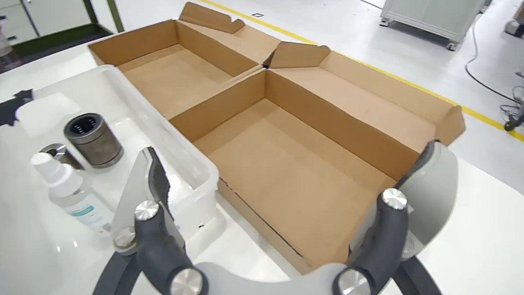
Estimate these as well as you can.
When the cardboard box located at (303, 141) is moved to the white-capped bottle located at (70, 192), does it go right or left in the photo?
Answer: left
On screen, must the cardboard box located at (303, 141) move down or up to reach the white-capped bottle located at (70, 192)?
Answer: down
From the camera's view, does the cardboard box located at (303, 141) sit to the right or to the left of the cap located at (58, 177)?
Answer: right
